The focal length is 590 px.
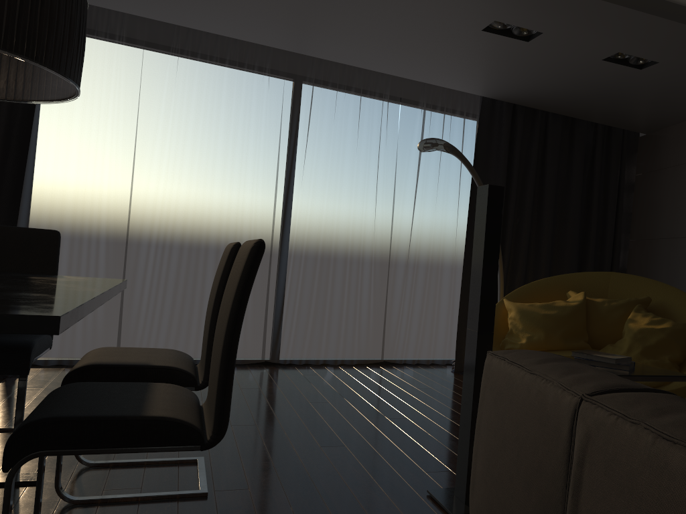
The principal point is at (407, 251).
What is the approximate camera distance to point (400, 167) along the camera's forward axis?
5.47 meters

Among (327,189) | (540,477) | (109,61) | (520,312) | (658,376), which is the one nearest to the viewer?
(540,477)

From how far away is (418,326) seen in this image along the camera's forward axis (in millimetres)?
5551

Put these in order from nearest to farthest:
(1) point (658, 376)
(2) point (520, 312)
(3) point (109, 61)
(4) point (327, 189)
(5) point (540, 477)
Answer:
(5) point (540, 477) < (1) point (658, 376) < (2) point (520, 312) < (3) point (109, 61) < (4) point (327, 189)

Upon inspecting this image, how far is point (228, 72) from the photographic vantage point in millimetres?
4746

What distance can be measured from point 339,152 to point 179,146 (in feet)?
4.33

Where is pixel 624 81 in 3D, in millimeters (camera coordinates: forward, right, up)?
(4613, 1694, 1325)

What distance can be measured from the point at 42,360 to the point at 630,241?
5.46m

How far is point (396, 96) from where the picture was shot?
5.45 m

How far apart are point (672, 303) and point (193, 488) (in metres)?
3.19

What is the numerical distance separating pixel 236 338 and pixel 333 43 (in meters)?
3.23

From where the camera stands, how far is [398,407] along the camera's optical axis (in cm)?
384

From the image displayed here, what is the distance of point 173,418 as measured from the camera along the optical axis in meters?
1.52

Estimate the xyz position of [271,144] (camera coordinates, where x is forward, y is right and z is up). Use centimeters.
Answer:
(495, -114, 90)

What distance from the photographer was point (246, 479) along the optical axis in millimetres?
2410

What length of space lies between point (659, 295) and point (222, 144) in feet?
11.5

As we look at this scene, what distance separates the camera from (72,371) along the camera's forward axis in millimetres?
2051

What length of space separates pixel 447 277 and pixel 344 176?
1393 mm

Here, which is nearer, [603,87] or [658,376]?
[658,376]

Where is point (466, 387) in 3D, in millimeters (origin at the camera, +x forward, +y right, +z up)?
(2353, 234, -544)

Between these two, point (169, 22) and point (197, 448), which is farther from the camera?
point (169, 22)

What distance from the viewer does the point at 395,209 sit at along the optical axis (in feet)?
17.9

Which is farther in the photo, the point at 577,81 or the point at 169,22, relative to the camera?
the point at 577,81
